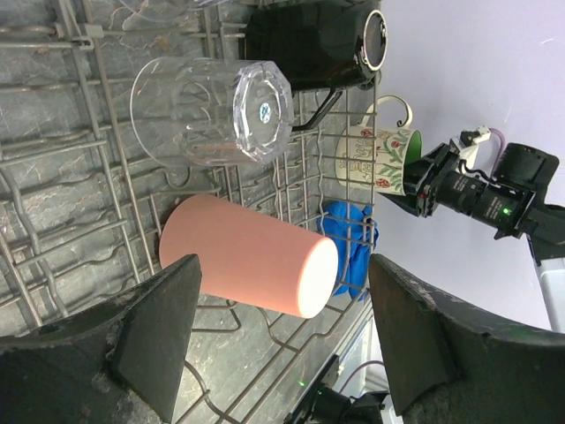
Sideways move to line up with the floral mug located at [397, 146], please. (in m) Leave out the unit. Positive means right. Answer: 0.166
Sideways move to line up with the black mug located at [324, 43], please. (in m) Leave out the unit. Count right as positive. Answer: 0.034
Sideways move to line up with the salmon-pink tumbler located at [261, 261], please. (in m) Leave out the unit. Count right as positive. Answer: -0.016
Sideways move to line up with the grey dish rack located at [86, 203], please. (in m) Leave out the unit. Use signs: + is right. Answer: -0.135
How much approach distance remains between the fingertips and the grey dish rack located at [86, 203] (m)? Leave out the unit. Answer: 0.074
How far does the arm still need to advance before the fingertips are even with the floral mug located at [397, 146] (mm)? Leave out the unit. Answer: 313
